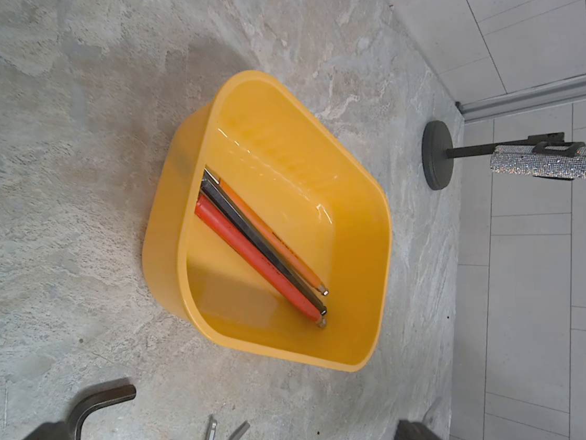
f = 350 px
**Give me the range from the camera to pixel <319, 98>. (Unit: cm) Reply in plain English.**
I'd estimate 39.2 centimeters.

**Give me the range from the camera to pixel <260, 328>. (Unit: cm) Reply in plain English.**
I'd estimate 30.0 centimeters.

**Give me the range from the camera to pixel <237, 257>. (Unit: cm) Reply in plain English.**
I'd estimate 28.2 centimeters.

**Give me the range from the camera to pixel <1, 169>. (Unit: cm) Reply in plain English.**
I'd estimate 15.7 centimeters.

**Give me the range from the camera to pixel <197, 294>. (Unit: cm) Reply in plain English.**
I'd estimate 25.1 centimeters.

**Give me the range from the camera to pixel <411, 302>. (Unit: cm) Reply in plain English.**
I'd estimate 58.7 centimeters.

**So how far is pixel <319, 98> from pixel <1, 169>, in cm? Reply in plain English.**
Around 30.8 centimeters.

